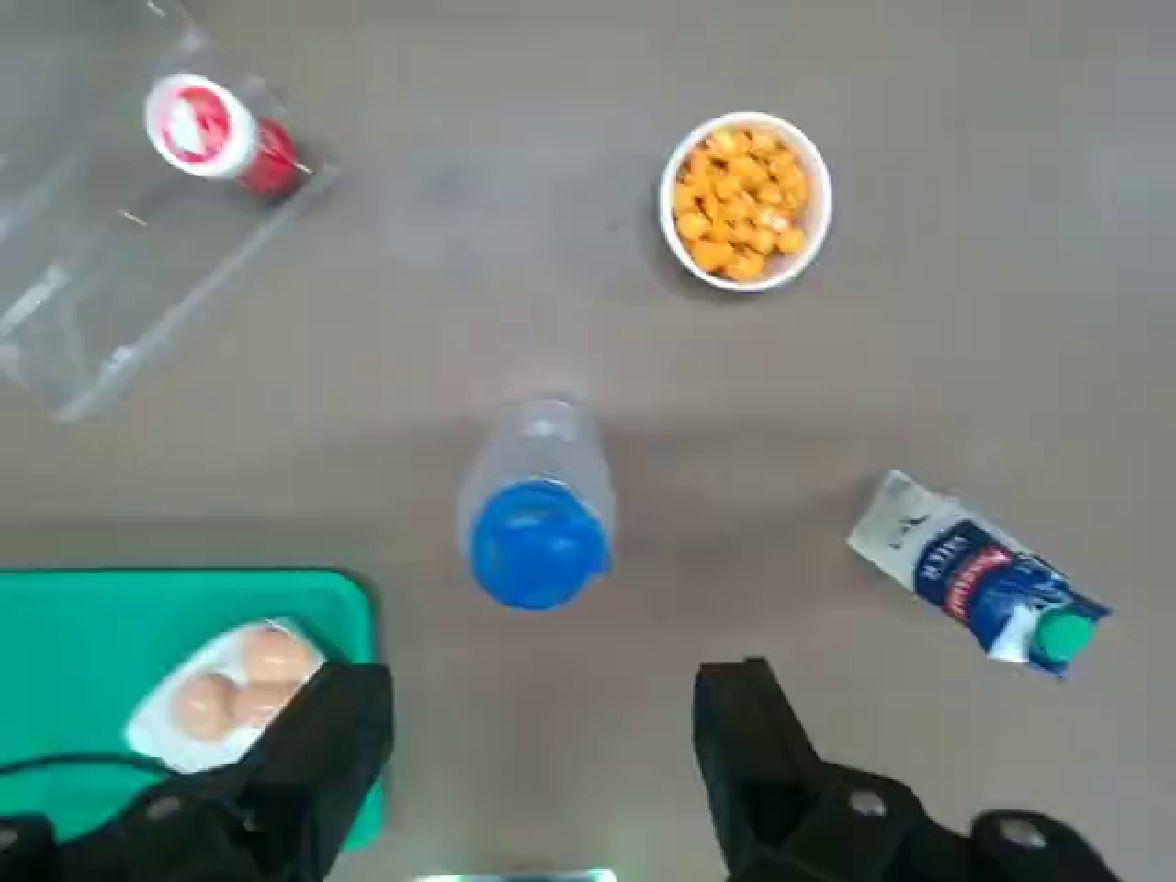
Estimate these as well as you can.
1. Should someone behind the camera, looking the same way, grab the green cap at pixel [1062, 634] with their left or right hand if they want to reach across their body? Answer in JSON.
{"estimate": "left"}
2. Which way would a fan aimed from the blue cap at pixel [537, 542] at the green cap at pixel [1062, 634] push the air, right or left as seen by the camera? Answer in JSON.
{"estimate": "right"}
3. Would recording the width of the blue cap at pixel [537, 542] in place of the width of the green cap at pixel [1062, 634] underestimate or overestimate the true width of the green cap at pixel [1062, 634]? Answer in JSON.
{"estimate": "overestimate"}
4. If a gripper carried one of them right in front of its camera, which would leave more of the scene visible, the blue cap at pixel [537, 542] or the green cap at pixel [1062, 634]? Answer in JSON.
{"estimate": "the green cap"}
